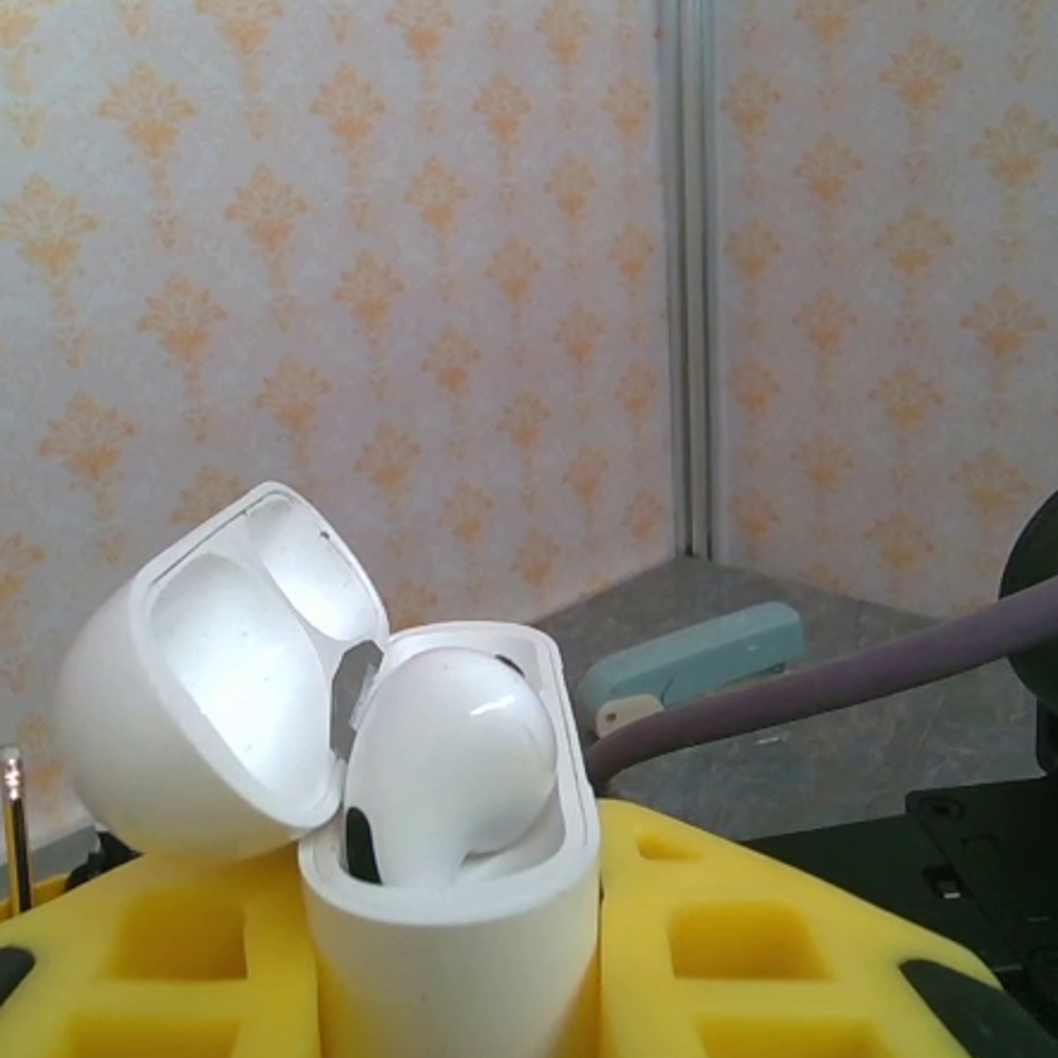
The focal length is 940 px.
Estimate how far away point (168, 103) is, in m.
0.57
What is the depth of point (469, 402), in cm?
75.4
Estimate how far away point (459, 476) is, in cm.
75.9
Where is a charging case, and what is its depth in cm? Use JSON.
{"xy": [445, 966], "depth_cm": 5.7}
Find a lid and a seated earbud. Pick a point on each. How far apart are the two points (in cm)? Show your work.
Lid: at (228, 715), depth ≈ 6.4 cm
Seated earbud: at (450, 774), depth ≈ 6.7 cm
Difference across the image ≈ 1.6 cm
Depth difference = 6.7 − 6.4 = 0.3 cm
Straight-line distance = √(difference across the image² + depth difference²) = √(1.6² + 0.3²) = 1.6 cm
